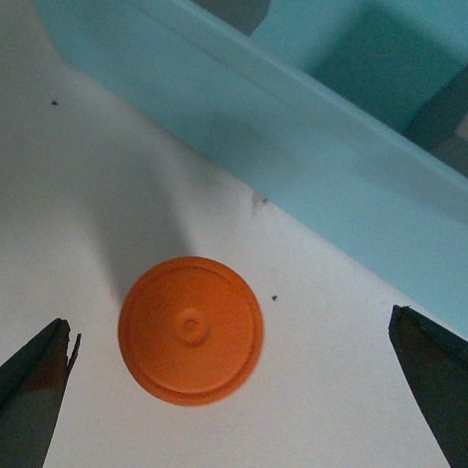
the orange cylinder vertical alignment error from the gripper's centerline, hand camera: Down 0.7 in
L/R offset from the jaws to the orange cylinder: Left 0.2 in
